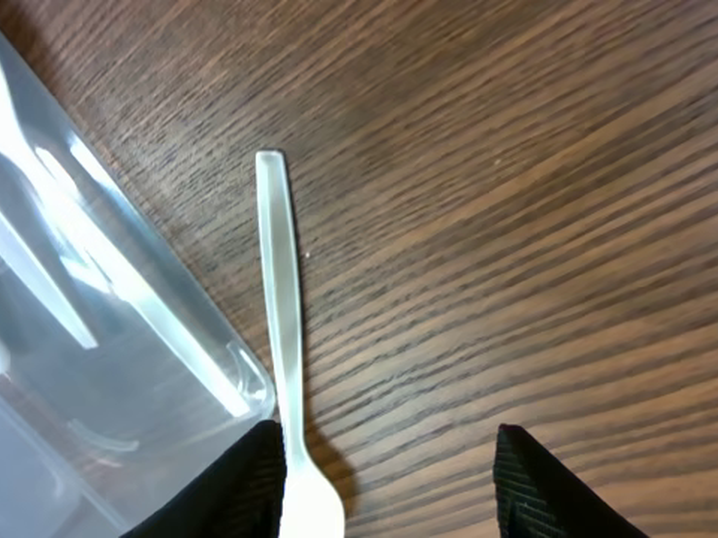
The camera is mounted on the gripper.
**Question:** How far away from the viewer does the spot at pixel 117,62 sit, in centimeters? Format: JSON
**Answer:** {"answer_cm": 12.9}

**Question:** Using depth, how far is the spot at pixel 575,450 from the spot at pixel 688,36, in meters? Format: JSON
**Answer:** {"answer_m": 0.114}

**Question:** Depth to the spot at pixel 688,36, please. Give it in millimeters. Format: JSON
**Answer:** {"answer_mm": 91}

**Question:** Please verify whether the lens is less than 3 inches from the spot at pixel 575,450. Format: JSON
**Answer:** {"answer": false}

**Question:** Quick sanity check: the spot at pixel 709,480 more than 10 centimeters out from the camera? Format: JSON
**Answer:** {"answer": true}

